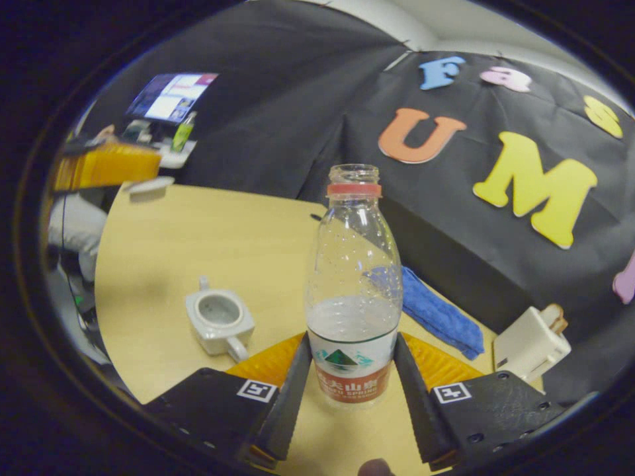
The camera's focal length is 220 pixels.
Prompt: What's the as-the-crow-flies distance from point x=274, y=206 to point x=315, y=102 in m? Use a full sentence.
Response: Taking depth into account, point x=274, y=206 and point x=315, y=102 are 0.733 m apart.

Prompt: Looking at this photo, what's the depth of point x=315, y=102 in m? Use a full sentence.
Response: Relative to the camera, point x=315, y=102 sits at a depth of 0.941 m.

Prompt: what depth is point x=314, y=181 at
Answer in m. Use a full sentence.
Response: Seen from the camera, point x=314, y=181 lies at a depth of 1.166 m.

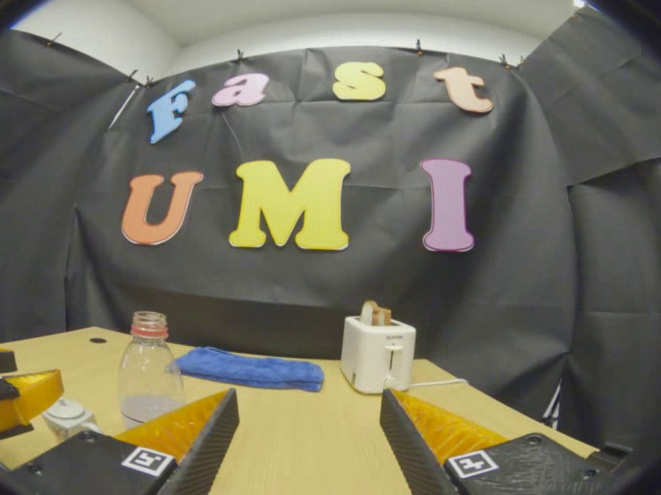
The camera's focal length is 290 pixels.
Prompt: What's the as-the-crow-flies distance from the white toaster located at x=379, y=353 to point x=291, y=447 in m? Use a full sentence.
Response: Taking depth into account, the white toaster located at x=379, y=353 and point x=291, y=447 are 0.289 m apart.

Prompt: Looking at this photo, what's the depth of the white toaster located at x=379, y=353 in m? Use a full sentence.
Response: Relative to the camera, the white toaster located at x=379, y=353 sits at a depth of 0.546 m.

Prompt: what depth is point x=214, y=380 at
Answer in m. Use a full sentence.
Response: Seen from the camera, point x=214, y=380 lies at a depth of 0.541 m.

